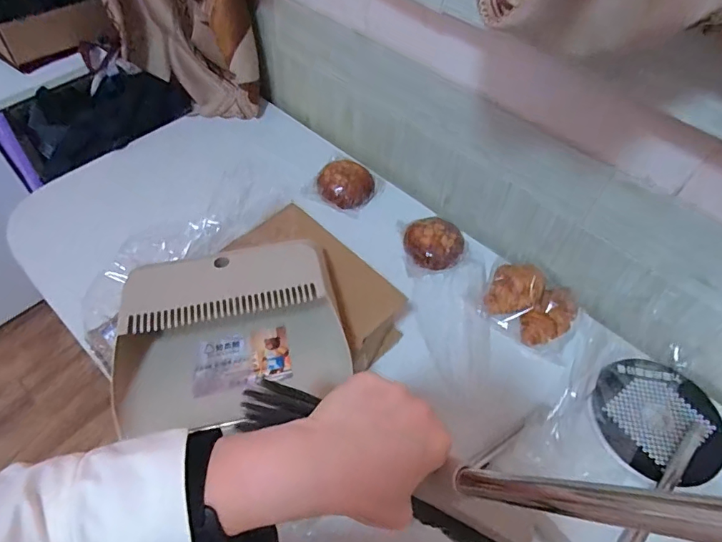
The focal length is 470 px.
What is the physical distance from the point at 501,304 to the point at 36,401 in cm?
138.6

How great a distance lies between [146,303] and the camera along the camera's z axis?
0.56 meters

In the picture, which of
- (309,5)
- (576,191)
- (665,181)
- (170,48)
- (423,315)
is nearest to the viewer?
(665,181)

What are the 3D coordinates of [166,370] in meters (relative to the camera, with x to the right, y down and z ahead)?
(-0.238, 0.121, 0.581)

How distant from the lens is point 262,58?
1011mm

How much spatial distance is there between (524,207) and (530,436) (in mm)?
350

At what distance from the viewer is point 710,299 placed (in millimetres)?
637

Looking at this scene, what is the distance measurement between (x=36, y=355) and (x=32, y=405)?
5.68 inches

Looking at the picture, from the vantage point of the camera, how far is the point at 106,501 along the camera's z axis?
0.787 ft

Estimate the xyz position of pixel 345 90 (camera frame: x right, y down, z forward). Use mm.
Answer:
(-30, -350, 919)

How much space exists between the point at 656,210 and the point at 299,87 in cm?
72.1

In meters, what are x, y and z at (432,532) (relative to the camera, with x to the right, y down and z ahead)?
(0.087, 0.318, 0.578)

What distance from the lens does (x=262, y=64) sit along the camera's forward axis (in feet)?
3.36

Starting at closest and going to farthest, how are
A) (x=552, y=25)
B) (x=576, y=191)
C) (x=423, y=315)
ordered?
1. (x=552, y=25)
2. (x=576, y=191)
3. (x=423, y=315)

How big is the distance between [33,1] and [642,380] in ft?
4.97

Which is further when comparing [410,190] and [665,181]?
[410,190]

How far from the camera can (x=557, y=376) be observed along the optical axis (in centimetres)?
69.6

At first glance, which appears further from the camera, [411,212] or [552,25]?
[411,212]

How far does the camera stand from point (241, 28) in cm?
93.6

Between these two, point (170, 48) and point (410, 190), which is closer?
point (410, 190)

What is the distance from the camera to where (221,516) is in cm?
24.9

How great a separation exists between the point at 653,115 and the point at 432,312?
1.303ft

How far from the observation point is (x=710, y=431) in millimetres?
650
